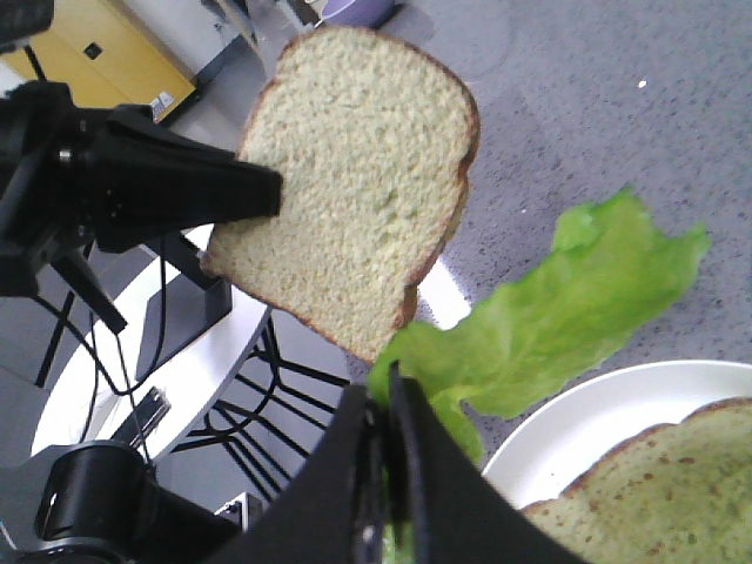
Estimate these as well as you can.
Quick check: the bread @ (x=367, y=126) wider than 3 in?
yep
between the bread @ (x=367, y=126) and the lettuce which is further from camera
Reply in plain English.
Between the bread @ (x=367, y=126) and the lettuce, the one lying at greater depth is the bread.
